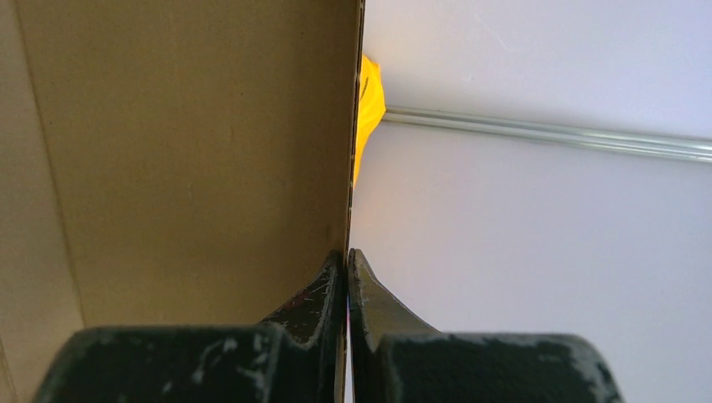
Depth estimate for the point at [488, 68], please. Maybe 61.1 cm.
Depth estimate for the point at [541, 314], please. Maybe 59.0 cm.
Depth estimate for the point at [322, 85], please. Maybe 14.9 cm.
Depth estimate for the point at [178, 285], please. Maybe 17.4 cm.
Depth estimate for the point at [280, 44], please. Maybe 14.5 cm.
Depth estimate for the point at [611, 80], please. Maybe 57.1 cm.
